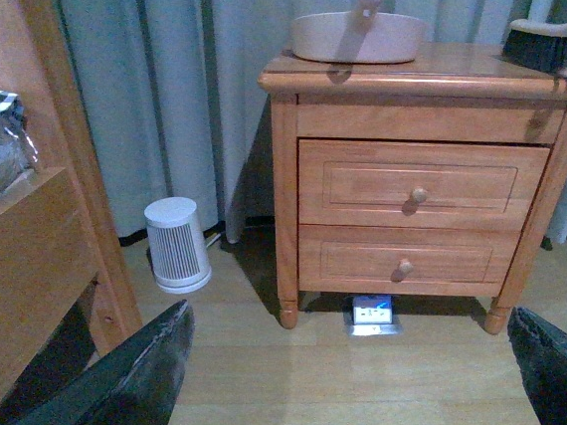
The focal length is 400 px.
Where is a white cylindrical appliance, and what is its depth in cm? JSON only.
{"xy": [178, 244], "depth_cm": 85.5}
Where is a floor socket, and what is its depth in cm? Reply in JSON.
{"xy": [372, 313], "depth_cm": 79.3}
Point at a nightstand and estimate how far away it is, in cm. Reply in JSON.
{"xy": [425, 189], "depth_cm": 61.9}
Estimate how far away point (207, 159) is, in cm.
88.1
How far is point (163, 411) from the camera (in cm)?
8.3
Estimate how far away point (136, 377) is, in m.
0.07
